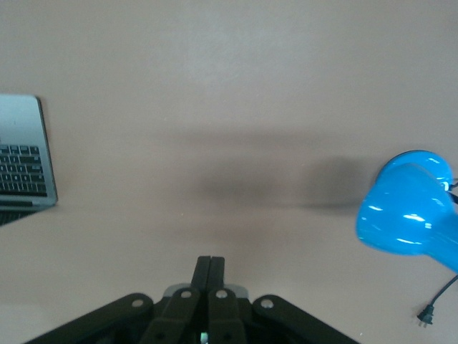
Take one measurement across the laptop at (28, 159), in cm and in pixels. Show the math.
Real size ≈ 23.0 cm
Edge pixels: (28, 95), (28, 211)
Apparent size = 211 - 95 = 116 px
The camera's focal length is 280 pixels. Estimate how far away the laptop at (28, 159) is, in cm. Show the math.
Distance from the camera = focal length * real size / apparent size = 280 * 23.0 / 116 = 55.5 cm
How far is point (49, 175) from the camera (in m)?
0.534
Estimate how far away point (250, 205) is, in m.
0.552
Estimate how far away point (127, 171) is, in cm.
53.6
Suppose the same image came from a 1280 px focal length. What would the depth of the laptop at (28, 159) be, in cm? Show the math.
Distance from the camera = focal length * real size / apparent size = 1280 * 23.0 / 116 = 253.8 cm
